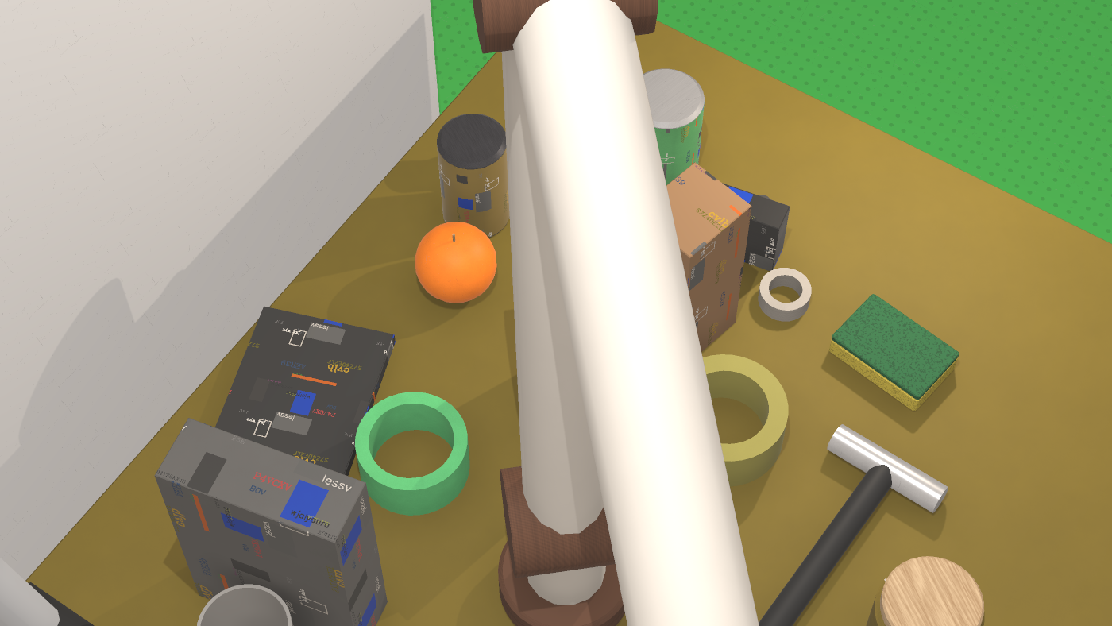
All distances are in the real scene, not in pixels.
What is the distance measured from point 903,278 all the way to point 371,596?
2.007ft

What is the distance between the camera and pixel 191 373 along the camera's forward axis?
2215 mm

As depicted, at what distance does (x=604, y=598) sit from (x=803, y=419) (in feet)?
0.90

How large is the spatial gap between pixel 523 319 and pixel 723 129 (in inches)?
27.41

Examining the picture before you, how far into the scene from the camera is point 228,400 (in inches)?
69.64

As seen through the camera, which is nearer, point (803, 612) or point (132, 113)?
point (803, 612)

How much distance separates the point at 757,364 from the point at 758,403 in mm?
37

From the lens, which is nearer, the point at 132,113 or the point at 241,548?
the point at 241,548

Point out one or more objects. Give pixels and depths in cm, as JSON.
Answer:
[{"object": "box", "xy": [273, 527], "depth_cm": 148.1}]

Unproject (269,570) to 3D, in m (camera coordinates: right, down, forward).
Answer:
(-0.233, 0.209, 1.561)

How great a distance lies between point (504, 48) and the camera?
1069 millimetres

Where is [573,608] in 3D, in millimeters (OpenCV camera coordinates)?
(15, 251, 1632)

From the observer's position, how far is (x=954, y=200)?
1.91m

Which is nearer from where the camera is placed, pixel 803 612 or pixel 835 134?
pixel 803 612

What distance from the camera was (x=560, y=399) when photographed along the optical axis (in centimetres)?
137.1

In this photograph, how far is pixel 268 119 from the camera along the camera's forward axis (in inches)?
82.02

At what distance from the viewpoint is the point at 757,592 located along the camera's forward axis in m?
1.68

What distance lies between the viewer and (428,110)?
7.968 ft
